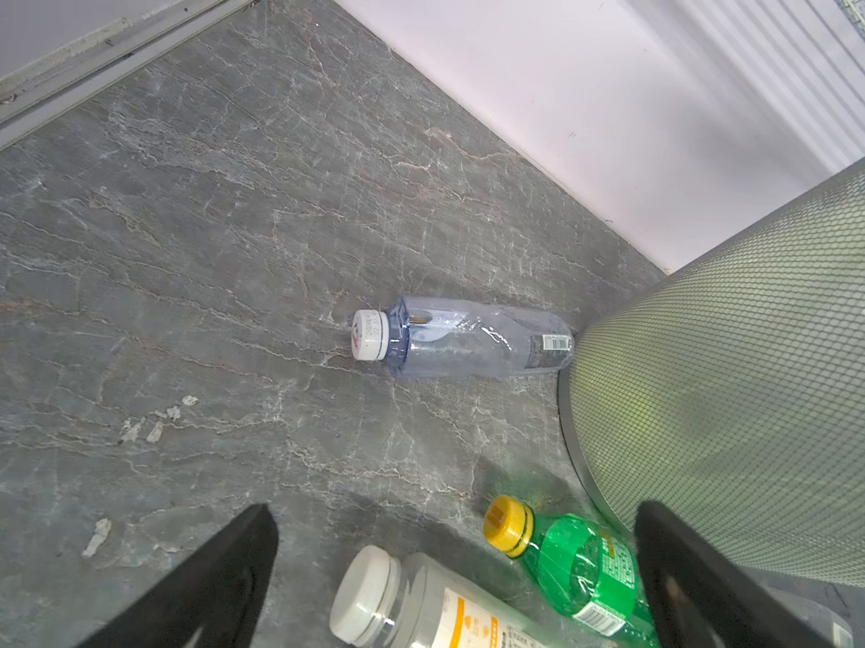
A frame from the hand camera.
Suppose the gripper picks items starting from the bottom of the frame and working up. Which of the green yellow-capped bottle seen at (x=576, y=557) or the white-capped bottle seen at (x=435, y=336) does it pick second?
A) the green yellow-capped bottle
B) the white-capped bottle
Answer: B) the white-capped bottle
Would a coin placed midway between the white-capped bottle seen at (x=435, y=336) and the green yellow-capped bottle seen at (x=576, y=557) be on the right of the green yellow-capped bottle seen at (x=576, y=557) in the photo?
A) yes
B) no
Answer: B) no
To tow the green yellow-capped bottle seen at (x=576, y=557) closer to the centre of the photo, which side of it should the rope be tied to, left or right?
A) left
B) right
Answer: A) left
